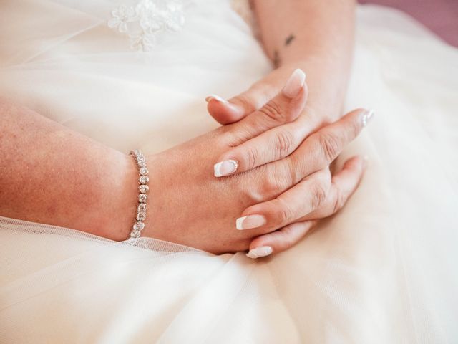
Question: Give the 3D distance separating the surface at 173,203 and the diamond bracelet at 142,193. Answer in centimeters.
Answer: 2.3cm

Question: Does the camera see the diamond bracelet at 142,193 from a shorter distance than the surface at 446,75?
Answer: yep

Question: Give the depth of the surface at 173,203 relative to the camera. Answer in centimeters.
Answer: 43.3cm

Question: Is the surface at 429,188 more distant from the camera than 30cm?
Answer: yep

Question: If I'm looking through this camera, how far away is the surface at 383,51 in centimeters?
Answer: 60.2cm

